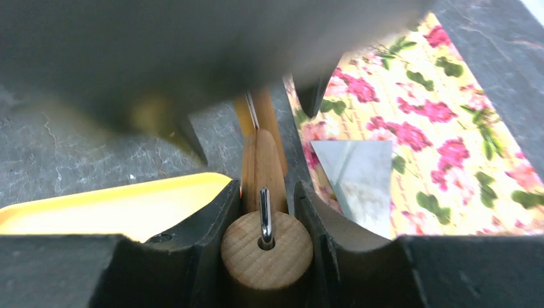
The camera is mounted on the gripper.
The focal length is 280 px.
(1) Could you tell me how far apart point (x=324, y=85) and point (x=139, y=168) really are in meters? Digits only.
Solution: 0.194
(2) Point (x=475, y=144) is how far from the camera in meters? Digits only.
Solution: 0.287
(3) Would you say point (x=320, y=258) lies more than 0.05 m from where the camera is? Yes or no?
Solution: Yes.
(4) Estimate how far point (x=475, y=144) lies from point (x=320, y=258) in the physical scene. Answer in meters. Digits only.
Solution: 0.290
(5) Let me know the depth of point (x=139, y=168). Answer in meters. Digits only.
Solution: 0.259
